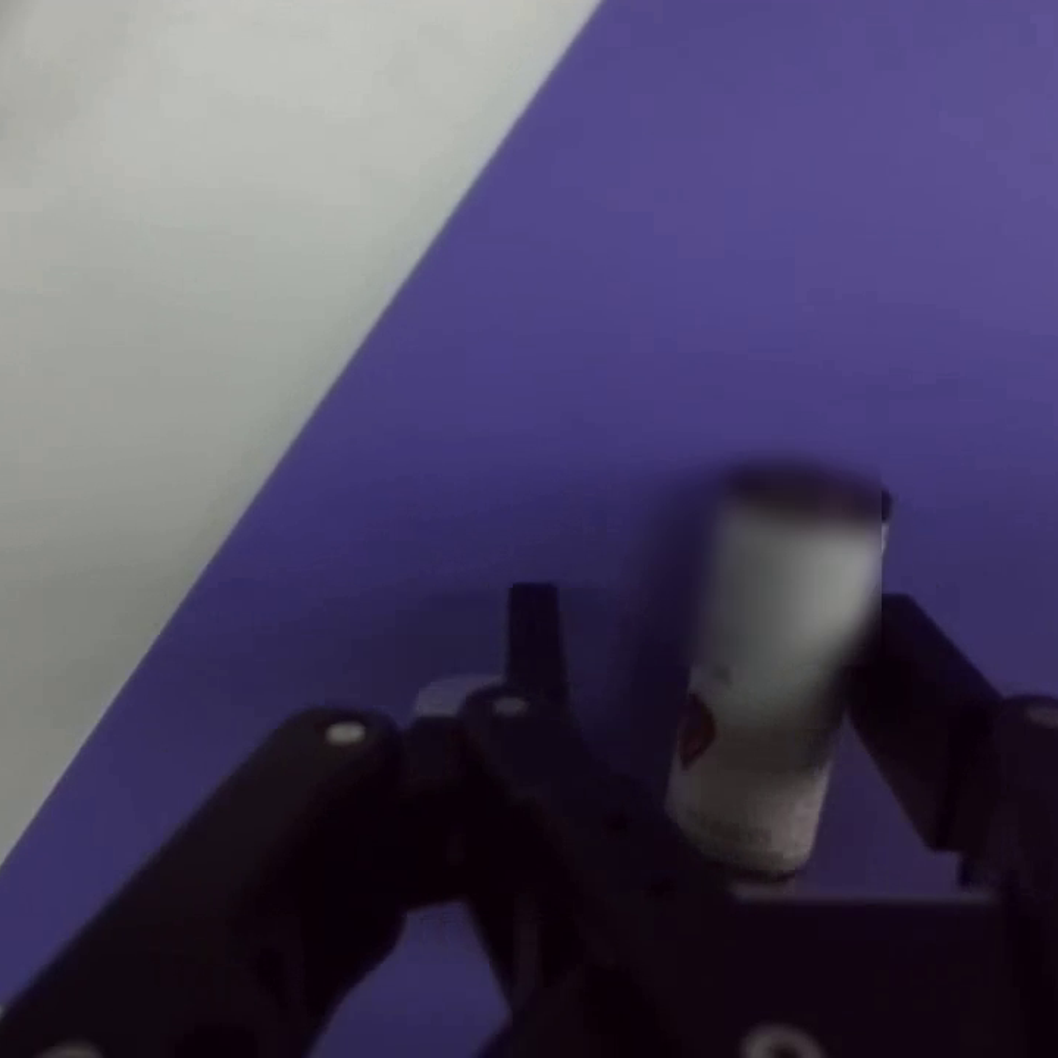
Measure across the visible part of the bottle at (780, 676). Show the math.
True span ~ 2.4 cm
Endpoints: (691, 658), (844, 689)
Apparent span = sqrt((844 - 691)**2 + (689 - 658)**2) = 156 px
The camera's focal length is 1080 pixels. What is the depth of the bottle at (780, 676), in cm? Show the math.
Depth = focal length * true span / apparent span = 1080 * 2.4 / 156 = 16.6 cm
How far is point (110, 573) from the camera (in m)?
0.193
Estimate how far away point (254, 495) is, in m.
0.186
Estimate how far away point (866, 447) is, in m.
0.173
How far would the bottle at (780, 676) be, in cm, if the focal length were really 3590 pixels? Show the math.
Depth = focal length * true span / apparent span = 3590 * 2.4 / 156 = 55.2 cm
